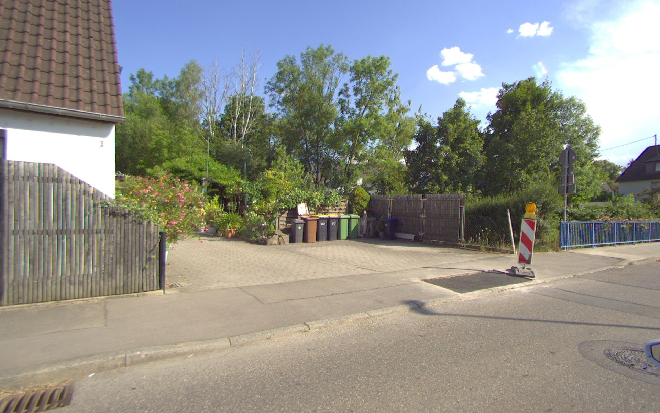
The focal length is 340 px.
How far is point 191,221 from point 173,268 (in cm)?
125

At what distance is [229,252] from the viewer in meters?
10.9

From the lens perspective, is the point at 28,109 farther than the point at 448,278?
No

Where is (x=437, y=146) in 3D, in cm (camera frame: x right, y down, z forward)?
(635, -365, 2043)

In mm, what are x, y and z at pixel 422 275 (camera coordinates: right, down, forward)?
(2019, 1428, 7577)

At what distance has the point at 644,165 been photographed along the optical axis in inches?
2004

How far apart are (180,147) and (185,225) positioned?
33.0 m

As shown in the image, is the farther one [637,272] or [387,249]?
[387,249]

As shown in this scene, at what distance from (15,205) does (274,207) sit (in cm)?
977

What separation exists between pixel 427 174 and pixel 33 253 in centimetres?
1949

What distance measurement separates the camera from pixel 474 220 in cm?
1525

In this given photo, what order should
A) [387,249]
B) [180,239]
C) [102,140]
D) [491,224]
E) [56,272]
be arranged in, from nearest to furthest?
[56,272] < [102,140] < [180,239] < [387,249] < [491,224]

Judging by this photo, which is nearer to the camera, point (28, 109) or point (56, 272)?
point (56, 272)

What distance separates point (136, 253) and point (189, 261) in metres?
4.17

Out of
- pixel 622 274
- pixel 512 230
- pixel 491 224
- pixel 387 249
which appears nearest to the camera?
pixel 622 274

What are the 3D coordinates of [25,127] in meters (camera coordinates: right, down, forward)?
(-5.23, -1.34, 5.76)

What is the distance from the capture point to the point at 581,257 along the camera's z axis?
10.5m

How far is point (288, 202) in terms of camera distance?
14227 mm

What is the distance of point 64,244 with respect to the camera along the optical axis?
15.4ft

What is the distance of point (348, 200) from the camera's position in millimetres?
16478

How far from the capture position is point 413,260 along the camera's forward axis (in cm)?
973

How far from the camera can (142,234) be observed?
5.17 metres

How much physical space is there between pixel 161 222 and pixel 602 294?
8.66 m
